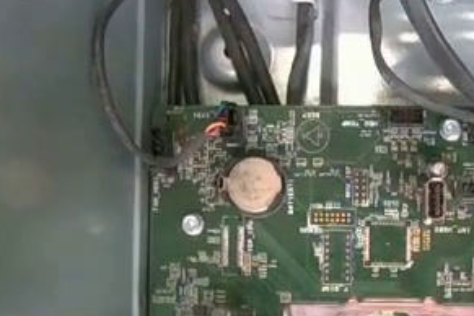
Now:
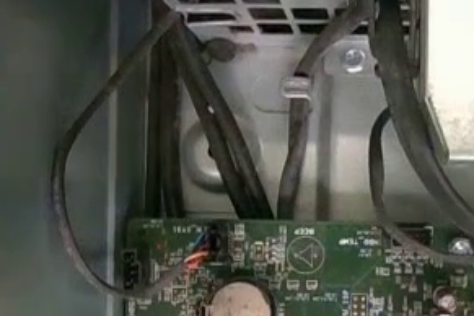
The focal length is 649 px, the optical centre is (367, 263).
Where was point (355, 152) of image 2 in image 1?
[356, 52]
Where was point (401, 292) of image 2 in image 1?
[398, 167]
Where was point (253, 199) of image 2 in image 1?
[264, 93]
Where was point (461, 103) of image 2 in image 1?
out of view
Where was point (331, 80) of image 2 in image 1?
out of view
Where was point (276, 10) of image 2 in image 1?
out of view
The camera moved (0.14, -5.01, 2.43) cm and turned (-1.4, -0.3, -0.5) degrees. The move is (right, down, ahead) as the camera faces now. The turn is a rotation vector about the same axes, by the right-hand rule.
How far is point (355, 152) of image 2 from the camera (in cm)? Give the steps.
In image 1: (356, 52)
Lens distortion: small
Corrected for the turn = (356, 52) rotated by (1.4, 0.3, 0.5) degrees = (361, 34)
Shift in y = 34 - 152 = -118 px
Pixels from centre = 34 - 263 = -229 px
Depth = (focal length · move down - pixels from centre · move ahead) / shift = (649 · (-5.01) - (-229) · 2.43) / (-118) = (-3251.49 - (-556.47)) / (-118) = -2695.02 / (-118) = 22.8 cm
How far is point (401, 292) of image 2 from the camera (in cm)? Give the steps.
In image 1: (398, 167)
Lens distortion: small
Corrected for the turn = (398, 167) rotated by (1.4, 0.3, 0.5) degrees = (402, 151)
Shift in y = 151 - 292 = -141 px
Pixels from centre = 151 - 263 = -112 px
Depth = (focal length · move down - pixels from centre · move ahead) / shift = (649 · (-5.01) - (-112) · 2.43) / (-141) = (-3251.49 - (-272.16)) / (-141) = -2979.33 / (-141) = 21.1 cm
